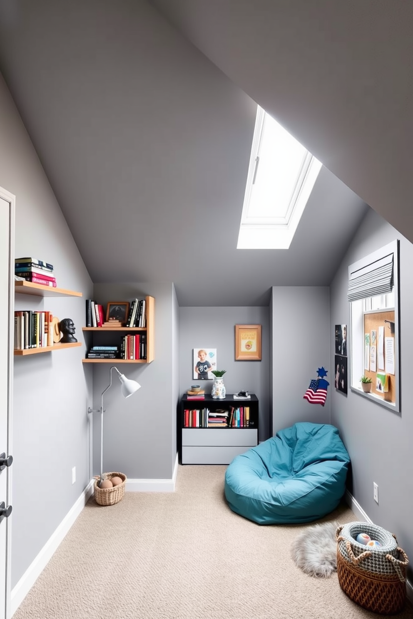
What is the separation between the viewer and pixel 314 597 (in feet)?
6.73

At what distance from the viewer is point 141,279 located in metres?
3.54

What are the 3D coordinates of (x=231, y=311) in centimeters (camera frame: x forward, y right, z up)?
(435, 29, -3)

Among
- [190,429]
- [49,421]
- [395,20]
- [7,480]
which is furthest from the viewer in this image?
[190,429]

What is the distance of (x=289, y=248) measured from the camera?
3.28 m

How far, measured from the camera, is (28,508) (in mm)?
2189

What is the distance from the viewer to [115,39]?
1884mm

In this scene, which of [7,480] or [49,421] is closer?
[7,480]

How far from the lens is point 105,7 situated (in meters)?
1.76

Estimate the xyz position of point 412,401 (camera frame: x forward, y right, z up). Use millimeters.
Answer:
(2070, 1134, -507)

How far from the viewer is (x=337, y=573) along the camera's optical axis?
2232 mm

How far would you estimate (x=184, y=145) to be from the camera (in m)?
2.37

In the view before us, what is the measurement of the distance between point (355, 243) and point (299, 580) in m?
2.37

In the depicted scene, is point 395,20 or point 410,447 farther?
point 410,447

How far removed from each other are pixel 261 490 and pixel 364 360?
4.24 feet

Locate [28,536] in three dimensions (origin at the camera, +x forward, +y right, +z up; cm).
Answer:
(217, -103, -131)

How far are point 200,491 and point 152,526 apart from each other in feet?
2.16

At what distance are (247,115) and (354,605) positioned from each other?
2.75m

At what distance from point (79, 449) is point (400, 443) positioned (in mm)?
2384

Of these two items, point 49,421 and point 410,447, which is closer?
point 410,447

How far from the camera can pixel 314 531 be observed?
262cm

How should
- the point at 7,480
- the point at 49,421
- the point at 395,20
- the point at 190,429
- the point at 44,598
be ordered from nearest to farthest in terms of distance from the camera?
the point at 395,20 < the point at 7,480 < the point at 44,598 < the point at 49,421 < the point at 190,429

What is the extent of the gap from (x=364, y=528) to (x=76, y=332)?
2.46 metres
